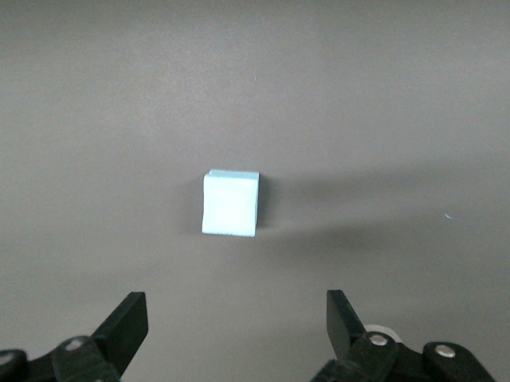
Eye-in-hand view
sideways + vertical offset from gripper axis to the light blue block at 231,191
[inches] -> Left: 0.7 in / up: 2.0 in.
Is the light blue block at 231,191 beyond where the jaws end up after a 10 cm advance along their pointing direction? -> Yep.
